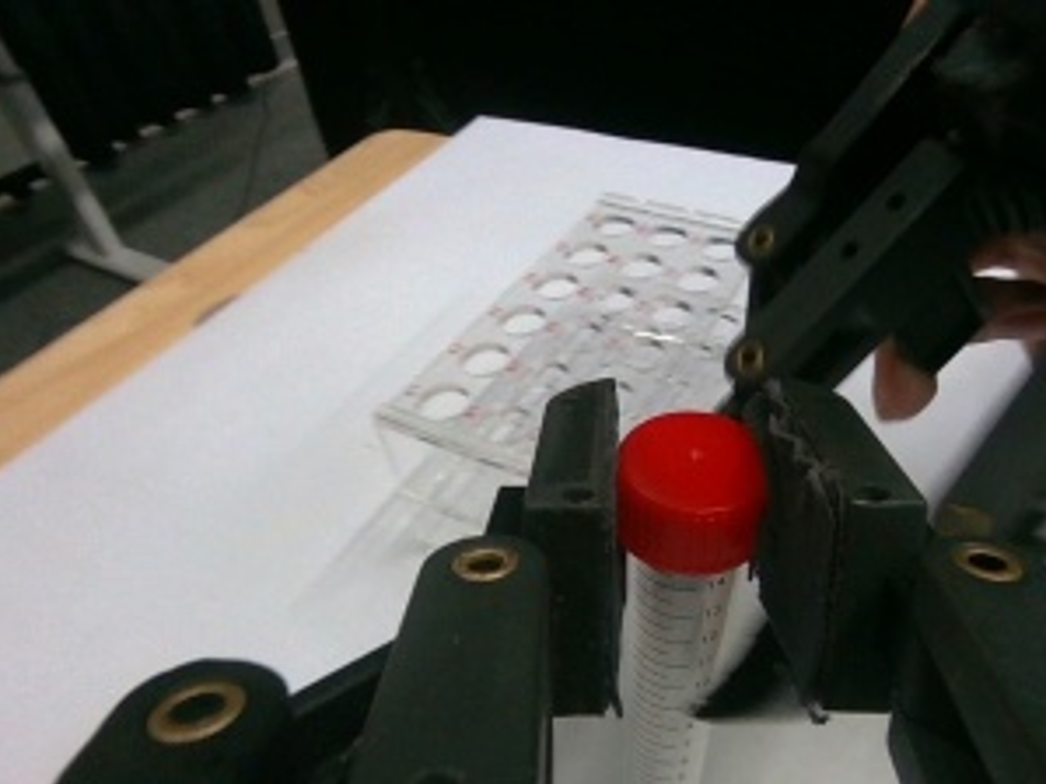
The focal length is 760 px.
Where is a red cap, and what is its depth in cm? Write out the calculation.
Position in the image: (694, 488)
Edge pixels: (692, 414), (692, 572)
Size in pixels = 572 − 414 = 158 px
Physical size ≈ 1.8 cm
Distance from the camera = focal length × physical size ÷ size in pixels = 760 × 1.8 ÷ 158 = 8.7 cm
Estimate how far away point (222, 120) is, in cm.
213.0
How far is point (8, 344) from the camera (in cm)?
141.3
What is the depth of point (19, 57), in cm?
170.8
